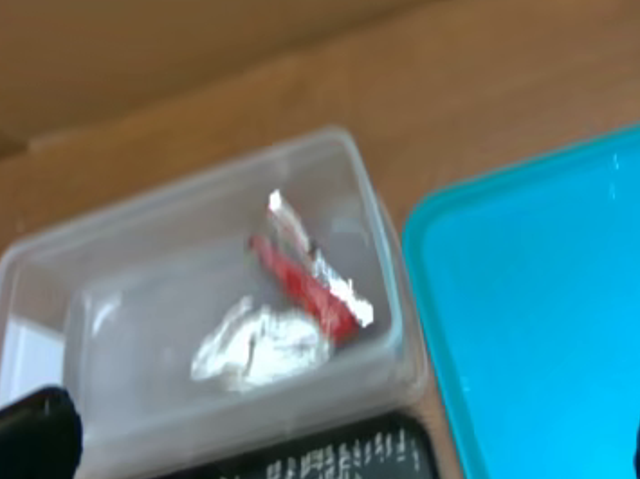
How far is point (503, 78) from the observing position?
21.65 inches

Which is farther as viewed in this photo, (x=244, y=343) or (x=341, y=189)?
(x=341, y=189)

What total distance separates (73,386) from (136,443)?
0.13 meters

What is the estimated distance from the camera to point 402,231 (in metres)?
0.49

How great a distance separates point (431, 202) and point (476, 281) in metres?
0.08

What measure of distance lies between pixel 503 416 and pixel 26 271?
402mm

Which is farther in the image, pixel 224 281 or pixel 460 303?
pixel 224 281

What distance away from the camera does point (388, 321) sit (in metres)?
0.46

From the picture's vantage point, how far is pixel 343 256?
1.661ft

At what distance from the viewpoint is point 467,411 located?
0.41 m

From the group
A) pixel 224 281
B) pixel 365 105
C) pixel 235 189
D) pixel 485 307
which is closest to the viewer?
pixel 485 307

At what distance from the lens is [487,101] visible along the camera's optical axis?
54.3 cm

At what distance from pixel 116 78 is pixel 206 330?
33.4 cm

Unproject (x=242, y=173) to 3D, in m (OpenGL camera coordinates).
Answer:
(-0.060, 0.052, -0.466)

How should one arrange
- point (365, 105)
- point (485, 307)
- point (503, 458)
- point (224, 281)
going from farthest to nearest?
point (365, 105) → point (224, 281) → point (485, 307) → point (503, 458)

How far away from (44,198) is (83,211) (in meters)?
0.07

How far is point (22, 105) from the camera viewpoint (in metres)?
0.69

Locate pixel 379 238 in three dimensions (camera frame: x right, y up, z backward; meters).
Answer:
(0.040, 0.001, -0.389)

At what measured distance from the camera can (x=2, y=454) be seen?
8.0 centimetres

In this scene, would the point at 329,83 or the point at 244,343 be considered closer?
the point at 244,343

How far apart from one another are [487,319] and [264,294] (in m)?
0.19

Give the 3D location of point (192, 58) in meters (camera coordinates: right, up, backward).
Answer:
(-0.143, 0.204, -0.661)

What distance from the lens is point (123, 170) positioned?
666mm
